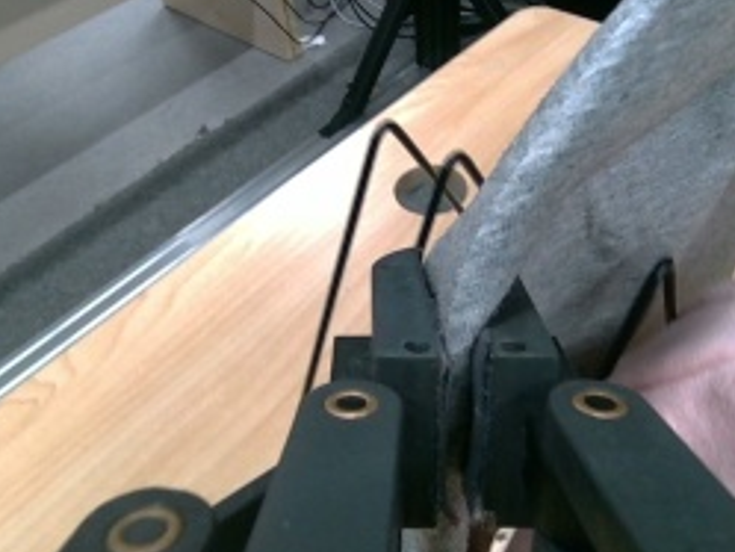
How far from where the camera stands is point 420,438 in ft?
0.272

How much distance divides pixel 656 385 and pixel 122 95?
5.538 feet

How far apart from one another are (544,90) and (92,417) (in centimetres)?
38.9

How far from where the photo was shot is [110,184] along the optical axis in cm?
138.9

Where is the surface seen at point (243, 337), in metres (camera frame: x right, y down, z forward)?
(-0.071, 0.036, 0.371)

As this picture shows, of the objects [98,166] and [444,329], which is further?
[98,166]

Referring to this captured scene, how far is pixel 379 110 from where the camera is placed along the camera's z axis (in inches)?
57.71

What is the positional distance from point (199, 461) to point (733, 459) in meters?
0.262

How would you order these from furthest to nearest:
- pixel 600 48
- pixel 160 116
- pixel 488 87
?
pixel 160 116, pixel 488 87, pixel 600 48

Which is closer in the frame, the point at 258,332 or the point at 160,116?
the point at 258,332

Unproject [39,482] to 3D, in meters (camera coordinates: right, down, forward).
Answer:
(-0.165, 0.104, 0.325)

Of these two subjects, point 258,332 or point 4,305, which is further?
point 4,305

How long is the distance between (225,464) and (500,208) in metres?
0.272

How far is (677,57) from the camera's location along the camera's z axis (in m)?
0.088

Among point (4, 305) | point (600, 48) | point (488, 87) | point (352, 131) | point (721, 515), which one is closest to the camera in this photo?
point (721, 515)

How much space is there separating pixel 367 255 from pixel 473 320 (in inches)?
12.26

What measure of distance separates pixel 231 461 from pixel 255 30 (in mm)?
1534

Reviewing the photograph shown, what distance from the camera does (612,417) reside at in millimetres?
70

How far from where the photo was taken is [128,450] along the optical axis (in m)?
0.332

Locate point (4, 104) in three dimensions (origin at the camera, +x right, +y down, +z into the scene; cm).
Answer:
(-92.9, -43.9, 163.2)

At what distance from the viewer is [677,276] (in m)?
0.175

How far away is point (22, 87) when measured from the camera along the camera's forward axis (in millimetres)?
1678

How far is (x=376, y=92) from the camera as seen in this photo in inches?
59.86
